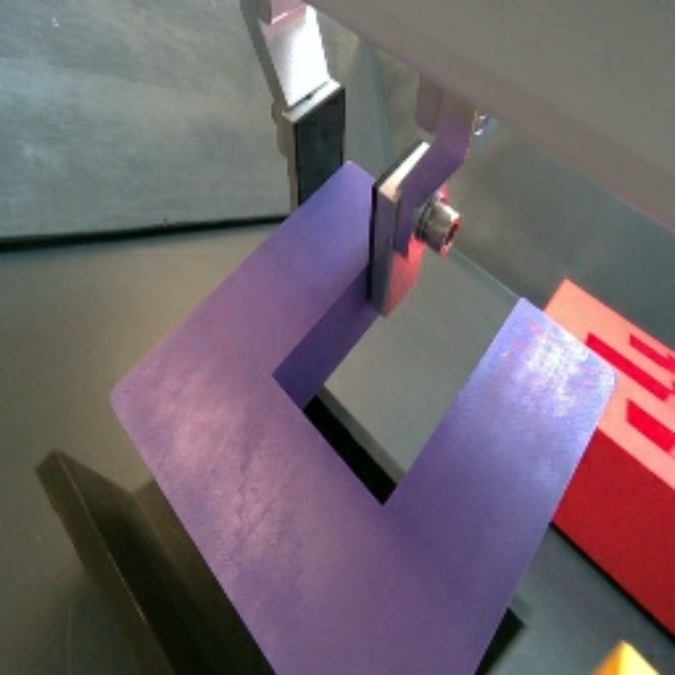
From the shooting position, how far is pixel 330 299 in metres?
0.178

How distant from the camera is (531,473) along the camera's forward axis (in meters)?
0.143

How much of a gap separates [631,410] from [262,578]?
24.7 centimetres

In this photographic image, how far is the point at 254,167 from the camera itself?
0.365 meters

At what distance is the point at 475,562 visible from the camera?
0.431 feet

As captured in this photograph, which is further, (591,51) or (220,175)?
(220,175)

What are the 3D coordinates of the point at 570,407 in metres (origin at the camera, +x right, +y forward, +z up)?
(0.091, 0.154, -0.020)

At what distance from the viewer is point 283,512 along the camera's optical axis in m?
0.140

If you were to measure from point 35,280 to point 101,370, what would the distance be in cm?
6.4

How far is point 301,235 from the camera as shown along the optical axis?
19.5 centimetres

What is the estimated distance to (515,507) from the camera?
139mm

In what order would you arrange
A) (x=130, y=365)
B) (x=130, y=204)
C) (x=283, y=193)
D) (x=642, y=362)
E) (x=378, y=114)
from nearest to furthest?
(x=130, y=365) < (x=130, y=204) < (x=642, y=362) < (x=283, y=193) < (x=378, y=114)

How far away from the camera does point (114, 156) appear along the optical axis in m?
0.269

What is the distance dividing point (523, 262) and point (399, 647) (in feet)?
1.476

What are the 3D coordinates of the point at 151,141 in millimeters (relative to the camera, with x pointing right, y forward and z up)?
(-128, 292, 105)

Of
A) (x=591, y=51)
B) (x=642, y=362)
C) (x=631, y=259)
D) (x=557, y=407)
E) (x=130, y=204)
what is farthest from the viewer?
(x=631, y=259)

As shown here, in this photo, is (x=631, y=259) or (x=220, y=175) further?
(x=631, y=259)

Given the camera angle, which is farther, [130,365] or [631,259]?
[631,259]

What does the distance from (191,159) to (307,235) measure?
6.63 inches

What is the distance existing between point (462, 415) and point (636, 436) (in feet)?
0.450

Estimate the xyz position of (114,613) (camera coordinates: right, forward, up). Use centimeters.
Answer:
(-5.1, 9.6, -4.9)

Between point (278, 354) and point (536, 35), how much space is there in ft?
0.384

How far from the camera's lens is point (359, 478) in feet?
0.483
